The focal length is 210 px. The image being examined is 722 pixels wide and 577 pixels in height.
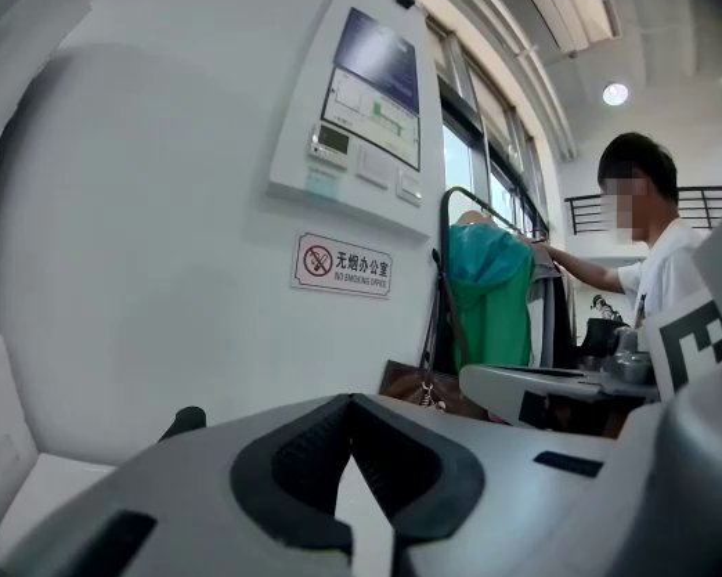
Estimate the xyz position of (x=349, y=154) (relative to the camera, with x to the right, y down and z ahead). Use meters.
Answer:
(-0.022, -0.288, 0.403)

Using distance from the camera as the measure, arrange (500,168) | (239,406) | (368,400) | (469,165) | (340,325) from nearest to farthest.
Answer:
(368,400), (239,406), (340,325), (469,165), (500,168)

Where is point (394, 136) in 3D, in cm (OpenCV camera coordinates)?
(9.4, -40.5, 48.5)

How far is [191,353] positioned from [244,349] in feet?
0.309

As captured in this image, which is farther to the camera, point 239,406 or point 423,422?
point 239,406

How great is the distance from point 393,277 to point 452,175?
130.2cm

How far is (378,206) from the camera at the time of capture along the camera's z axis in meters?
0.450

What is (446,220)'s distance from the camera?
59.2 centimetres

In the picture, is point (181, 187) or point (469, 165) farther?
point (469, 165)

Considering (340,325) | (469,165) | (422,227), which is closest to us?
(340,325)

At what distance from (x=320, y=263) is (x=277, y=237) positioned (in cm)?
10.2

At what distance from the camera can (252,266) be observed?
1.151ft

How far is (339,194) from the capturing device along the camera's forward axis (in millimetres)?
397

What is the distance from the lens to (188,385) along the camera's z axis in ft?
0.914

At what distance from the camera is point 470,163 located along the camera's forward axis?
1538mm

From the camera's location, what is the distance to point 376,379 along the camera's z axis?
0.505 metres

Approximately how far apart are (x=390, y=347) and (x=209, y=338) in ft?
1.354

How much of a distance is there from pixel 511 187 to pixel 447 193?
2146 mm

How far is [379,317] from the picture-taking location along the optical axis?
510 millimetres

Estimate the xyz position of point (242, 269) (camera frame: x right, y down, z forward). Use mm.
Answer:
(-212, -36, 341)

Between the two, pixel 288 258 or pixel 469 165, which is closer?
pixel 288 258

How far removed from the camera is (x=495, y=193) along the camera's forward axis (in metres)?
1.791

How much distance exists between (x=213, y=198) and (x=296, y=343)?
0.318m
